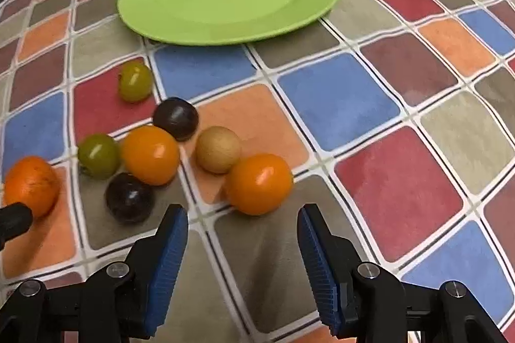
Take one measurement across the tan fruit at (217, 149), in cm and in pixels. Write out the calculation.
Actual span ~ 2.7 cm
Endpoints: (207, 173), (227, 128)
Apparent span = sqrt((227 - 207)**2 + (173 - 128)**2) = 49 px
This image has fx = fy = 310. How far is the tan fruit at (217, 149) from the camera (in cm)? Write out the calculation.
Depth = focal length * actual span / apparent span = 310 * 2.7 / 49 = 17.1 cm
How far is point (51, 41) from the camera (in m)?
0.282
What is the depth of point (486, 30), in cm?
24.6
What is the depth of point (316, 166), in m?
0.178
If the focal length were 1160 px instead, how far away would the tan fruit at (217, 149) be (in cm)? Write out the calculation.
Depth = focal length * actual span / apparent span = 1160 * 2.7 / 49 = 63.9 cm
